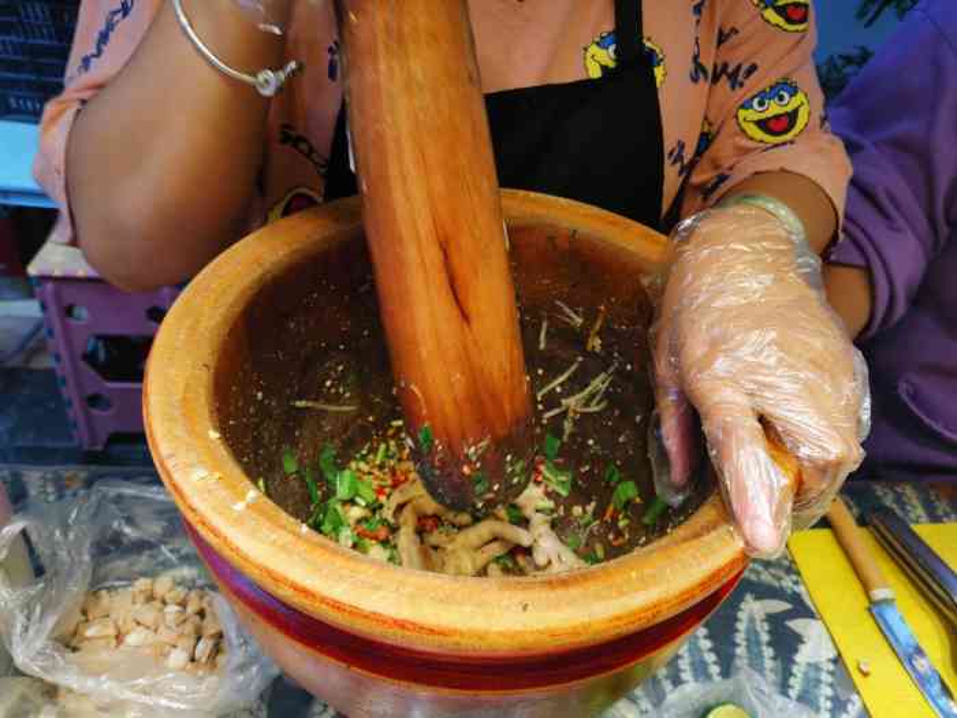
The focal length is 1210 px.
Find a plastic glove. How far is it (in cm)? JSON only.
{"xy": [756, 372], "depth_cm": 62.4}
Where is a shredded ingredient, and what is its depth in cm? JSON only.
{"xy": [323, 406], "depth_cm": 73.1}
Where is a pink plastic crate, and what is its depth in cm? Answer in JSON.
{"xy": [97, 343], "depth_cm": 128.1}
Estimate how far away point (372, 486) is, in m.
0.758
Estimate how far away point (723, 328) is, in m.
0.651
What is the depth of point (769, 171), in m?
0.789
